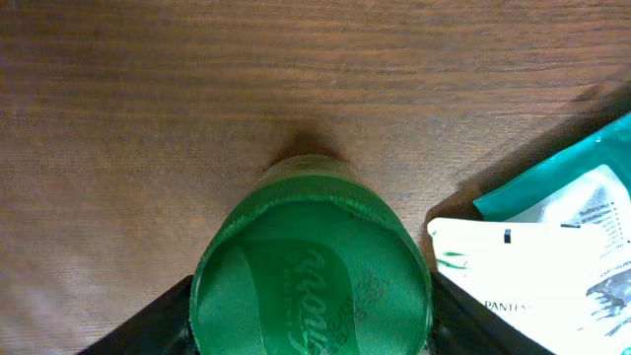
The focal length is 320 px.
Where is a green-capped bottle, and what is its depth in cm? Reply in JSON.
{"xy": [312, 286], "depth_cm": 8.9}
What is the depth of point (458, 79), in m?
0.16
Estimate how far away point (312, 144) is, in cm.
16.5
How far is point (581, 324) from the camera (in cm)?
18.2
